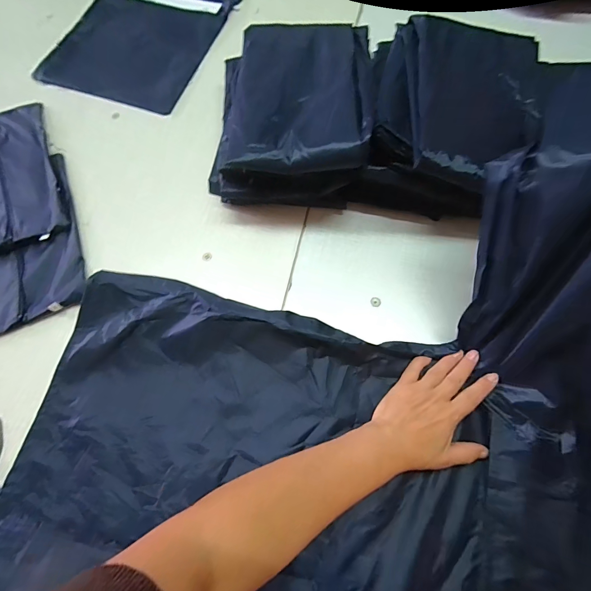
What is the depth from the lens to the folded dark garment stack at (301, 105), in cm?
47.7
